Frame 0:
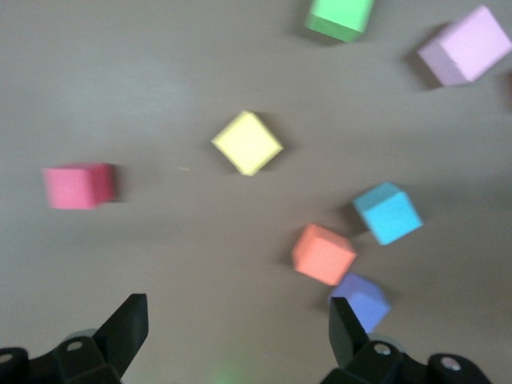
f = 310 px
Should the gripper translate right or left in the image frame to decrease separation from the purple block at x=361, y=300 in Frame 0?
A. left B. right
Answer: B
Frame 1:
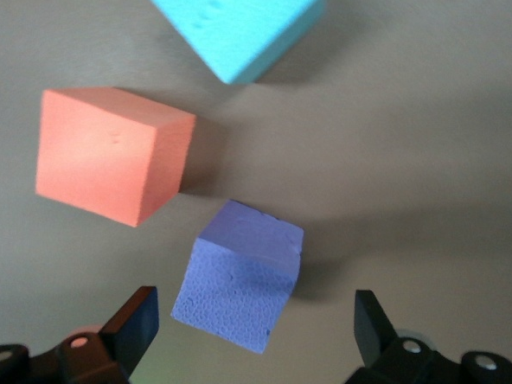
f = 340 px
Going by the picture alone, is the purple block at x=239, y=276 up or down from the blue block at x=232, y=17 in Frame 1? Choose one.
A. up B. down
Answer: B
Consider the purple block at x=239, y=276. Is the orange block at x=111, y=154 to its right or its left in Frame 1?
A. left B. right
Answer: A
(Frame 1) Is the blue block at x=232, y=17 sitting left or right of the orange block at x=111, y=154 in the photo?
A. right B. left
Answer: A
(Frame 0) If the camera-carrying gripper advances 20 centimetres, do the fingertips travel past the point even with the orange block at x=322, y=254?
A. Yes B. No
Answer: B
